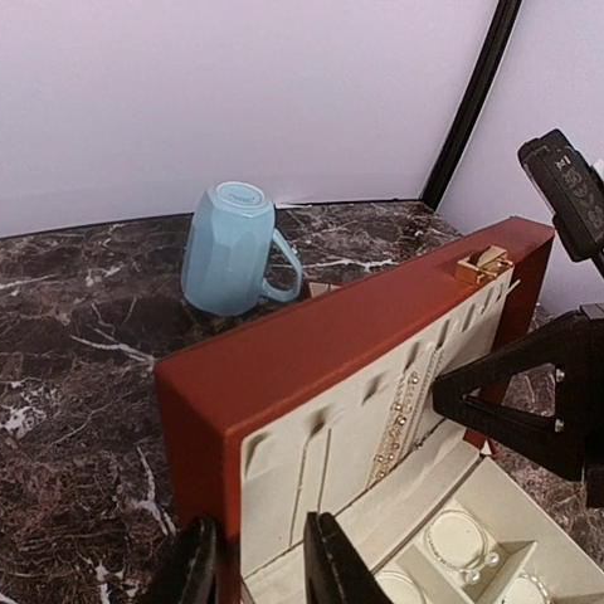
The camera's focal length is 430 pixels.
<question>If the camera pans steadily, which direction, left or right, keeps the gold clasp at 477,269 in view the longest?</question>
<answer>right</answer>
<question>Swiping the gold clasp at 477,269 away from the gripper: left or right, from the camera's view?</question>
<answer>right</answer>
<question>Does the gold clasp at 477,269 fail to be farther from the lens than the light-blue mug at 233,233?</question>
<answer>yes</answer>
